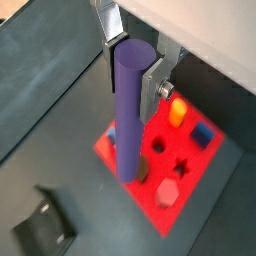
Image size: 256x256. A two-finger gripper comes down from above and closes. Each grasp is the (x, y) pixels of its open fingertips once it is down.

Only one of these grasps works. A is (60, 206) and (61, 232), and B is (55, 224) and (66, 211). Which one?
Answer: B

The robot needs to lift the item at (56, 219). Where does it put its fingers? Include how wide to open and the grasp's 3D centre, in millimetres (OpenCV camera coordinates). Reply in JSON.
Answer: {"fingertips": [[48, 220], [69, 208]], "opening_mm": 56, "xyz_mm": [-162, 159, 382]}

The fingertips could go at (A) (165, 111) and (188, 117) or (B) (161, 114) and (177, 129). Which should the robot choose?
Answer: A

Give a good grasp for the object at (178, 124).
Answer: [[160, 116], [192, 113]]

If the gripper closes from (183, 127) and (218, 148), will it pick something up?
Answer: Yes

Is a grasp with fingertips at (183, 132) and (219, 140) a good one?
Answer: Yes

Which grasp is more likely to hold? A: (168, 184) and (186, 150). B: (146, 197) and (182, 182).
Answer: B

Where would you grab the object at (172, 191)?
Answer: [[153, 210], [177, 178]]

